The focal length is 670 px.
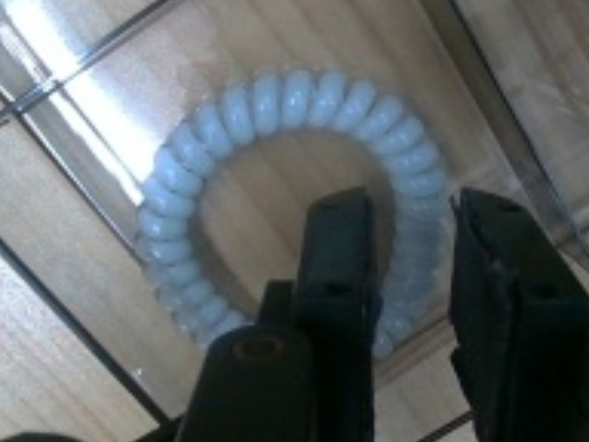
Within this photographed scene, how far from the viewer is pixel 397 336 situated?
0.110m

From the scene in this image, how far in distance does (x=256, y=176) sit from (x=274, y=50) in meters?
0.021

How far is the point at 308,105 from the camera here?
4.12 inches

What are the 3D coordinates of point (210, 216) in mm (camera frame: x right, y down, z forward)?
(-14, -1, 113)

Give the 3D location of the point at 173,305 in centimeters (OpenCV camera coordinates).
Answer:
(-2.1, 1.4, 11.7)

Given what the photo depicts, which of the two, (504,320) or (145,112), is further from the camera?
(145,112)

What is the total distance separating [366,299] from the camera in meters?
0.077

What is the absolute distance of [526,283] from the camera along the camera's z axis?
7.4cm

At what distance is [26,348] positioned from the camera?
12.2 centimetres

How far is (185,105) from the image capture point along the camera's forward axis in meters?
0.110

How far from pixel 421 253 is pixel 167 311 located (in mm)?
48

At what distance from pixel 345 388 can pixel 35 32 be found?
0.236 feet

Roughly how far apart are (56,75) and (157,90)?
1.5 centimetres

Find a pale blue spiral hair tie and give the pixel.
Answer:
(283,102)

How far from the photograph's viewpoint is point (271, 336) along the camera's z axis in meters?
0.073

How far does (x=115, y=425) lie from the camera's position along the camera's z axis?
12.9 cm
